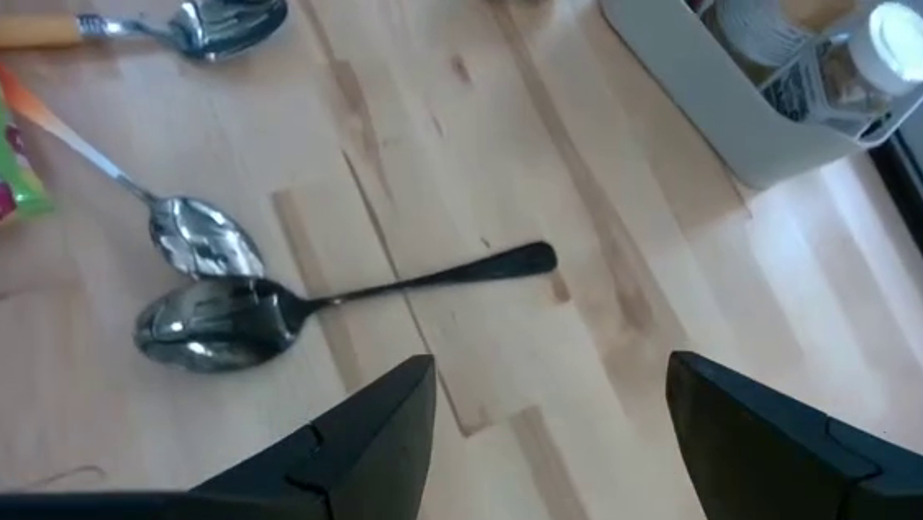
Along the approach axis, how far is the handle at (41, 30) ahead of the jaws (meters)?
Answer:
Approx. 0.189 m.
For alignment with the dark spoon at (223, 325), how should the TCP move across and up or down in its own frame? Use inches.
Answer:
Shift 5.4 in to the left and 1.5 in down.
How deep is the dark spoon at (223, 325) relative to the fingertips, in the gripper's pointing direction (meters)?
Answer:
Approximately 0.114 m.
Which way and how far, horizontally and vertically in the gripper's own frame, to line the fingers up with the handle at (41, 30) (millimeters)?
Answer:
The in-plane displacement from the gripper axis to the handle at (41, 30) amounts to 240 mm to the left and 84 mm up.
